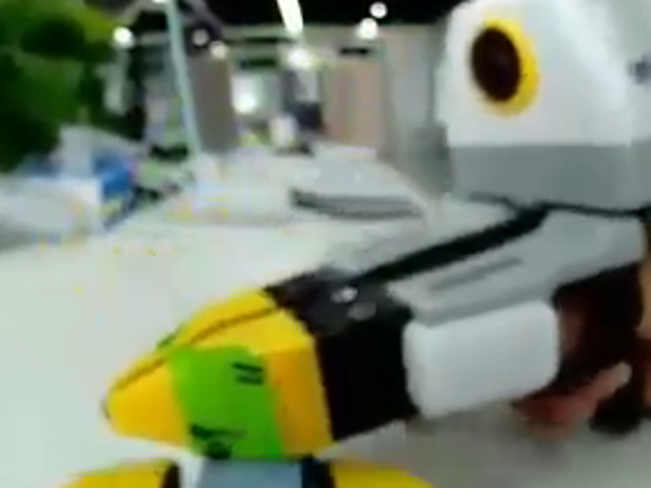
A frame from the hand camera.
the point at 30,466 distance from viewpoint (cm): 12.3
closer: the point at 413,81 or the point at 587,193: point at 587,193
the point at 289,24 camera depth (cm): 520.4
